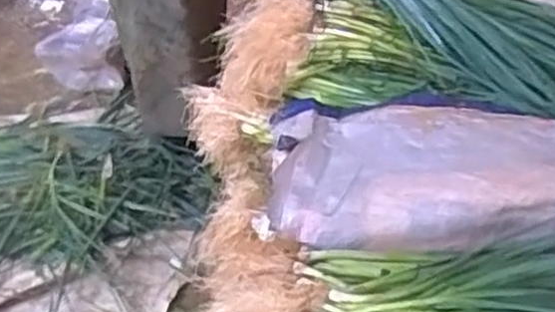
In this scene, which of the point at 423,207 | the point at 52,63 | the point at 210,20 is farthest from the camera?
the point at 52,63

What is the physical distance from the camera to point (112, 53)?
84.65 inches

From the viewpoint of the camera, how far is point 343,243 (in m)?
1.067

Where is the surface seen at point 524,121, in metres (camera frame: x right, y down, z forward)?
(0.399, -0.056, 1.137)

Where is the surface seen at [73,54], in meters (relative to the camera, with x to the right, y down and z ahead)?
(-0.619, -0.309, 2.194)

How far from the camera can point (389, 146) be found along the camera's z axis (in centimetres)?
114.2

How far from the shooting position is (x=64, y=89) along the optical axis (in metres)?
2.355

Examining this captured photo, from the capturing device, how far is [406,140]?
1.145 metres

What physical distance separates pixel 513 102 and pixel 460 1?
216 millimetres

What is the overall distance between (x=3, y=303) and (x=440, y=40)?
3.804ft

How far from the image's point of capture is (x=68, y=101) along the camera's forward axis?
7.644 feet

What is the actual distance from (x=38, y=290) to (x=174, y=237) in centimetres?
33.9

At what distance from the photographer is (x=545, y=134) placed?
1.131 meters

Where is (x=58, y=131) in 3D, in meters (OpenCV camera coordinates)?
(-0.627, -0.072, 2.077)

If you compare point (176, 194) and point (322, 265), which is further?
point (176, 194)

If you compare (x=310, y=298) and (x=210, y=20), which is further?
(x=210, y=20)

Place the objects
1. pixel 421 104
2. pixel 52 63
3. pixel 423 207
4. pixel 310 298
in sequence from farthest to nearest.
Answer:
pixel 52 63 → pixel 421 104 → pixel 423 207 → pixel 310 298

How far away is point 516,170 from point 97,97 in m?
1.533

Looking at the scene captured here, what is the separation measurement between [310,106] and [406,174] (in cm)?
20.8

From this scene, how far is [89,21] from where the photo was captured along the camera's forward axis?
7.123ft

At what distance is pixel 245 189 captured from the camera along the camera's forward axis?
3.918ft

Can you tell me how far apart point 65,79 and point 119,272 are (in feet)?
2.499

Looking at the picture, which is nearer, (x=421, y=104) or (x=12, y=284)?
(x=421, y=104)
